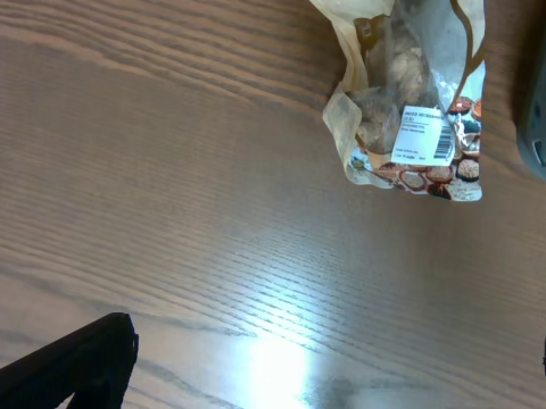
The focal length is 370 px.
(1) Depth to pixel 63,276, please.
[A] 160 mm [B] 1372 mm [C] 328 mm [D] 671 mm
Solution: C
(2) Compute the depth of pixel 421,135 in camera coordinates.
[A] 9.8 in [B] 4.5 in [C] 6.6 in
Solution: A
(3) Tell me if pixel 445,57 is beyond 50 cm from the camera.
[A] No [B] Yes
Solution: A
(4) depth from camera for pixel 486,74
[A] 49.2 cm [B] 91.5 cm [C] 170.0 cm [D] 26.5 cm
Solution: D
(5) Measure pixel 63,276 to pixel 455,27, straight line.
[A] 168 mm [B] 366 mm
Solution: B
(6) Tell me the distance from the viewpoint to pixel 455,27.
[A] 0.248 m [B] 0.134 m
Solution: A
